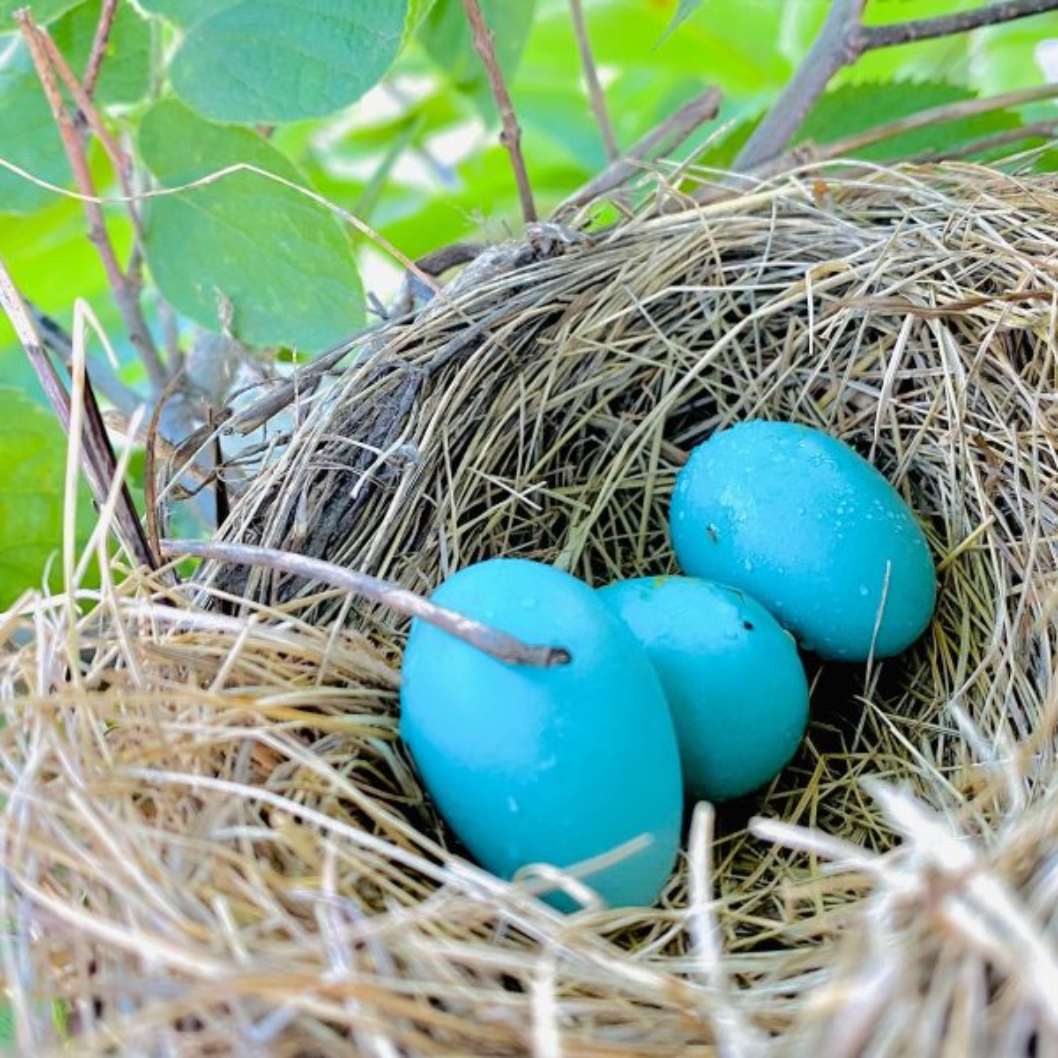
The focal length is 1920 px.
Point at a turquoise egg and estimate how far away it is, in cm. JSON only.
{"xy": [543, 732], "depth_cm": 14.6}
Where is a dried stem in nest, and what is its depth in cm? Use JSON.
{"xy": [381, 596], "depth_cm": 15.0}
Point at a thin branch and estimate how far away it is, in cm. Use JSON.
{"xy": [7, 298], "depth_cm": 15.0}
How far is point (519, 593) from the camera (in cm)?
15.3
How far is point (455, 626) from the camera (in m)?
0.147
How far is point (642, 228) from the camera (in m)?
0.191
